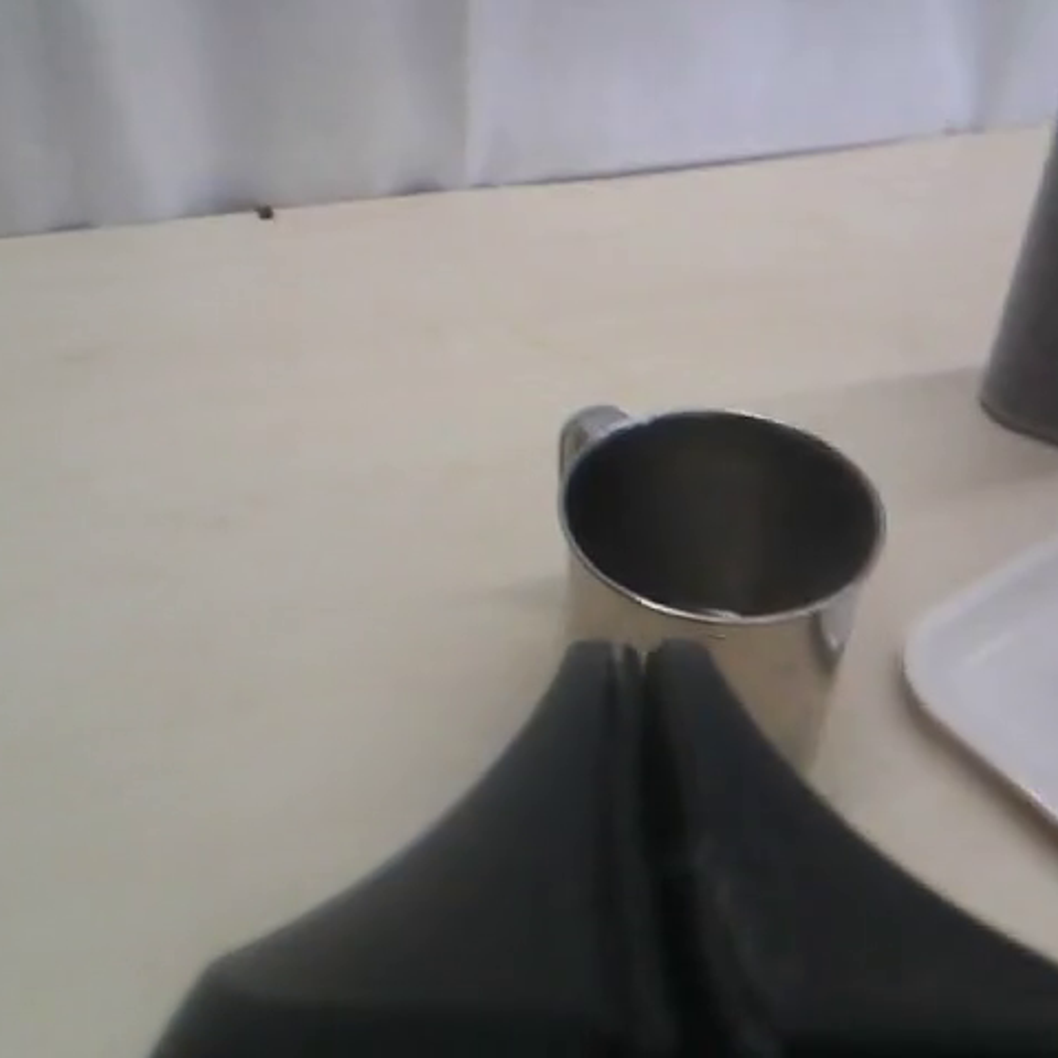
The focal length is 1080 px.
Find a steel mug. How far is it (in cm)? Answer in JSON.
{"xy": [726, 530], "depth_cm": 30.8}
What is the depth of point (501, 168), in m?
0.600
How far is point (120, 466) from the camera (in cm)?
39.5
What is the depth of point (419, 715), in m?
0.311
